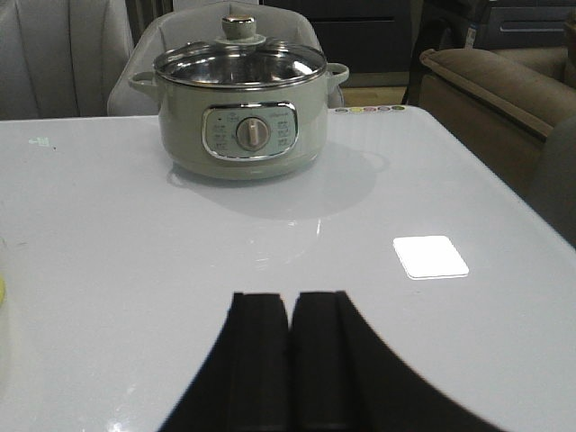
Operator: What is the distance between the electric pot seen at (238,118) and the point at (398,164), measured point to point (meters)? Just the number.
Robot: 0.266
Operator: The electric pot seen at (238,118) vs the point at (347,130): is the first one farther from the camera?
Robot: No
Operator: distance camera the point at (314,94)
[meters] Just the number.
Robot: 0.581
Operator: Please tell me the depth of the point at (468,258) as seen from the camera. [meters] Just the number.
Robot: 0.476
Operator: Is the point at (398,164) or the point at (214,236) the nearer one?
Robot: point at (214,236)
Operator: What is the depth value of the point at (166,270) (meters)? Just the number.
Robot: 0.457
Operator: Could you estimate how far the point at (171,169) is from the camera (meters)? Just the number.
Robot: 0.649
